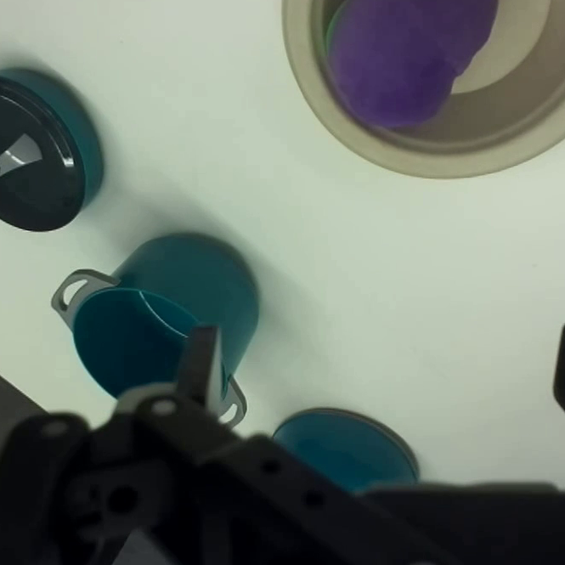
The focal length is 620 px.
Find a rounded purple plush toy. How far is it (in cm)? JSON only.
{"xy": [413, 23], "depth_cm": 26.4}
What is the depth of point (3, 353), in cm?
60.1
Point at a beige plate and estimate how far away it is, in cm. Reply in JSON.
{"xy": [537, 81], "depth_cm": 30.3}
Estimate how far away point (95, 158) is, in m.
0.42
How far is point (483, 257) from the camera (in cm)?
38.2
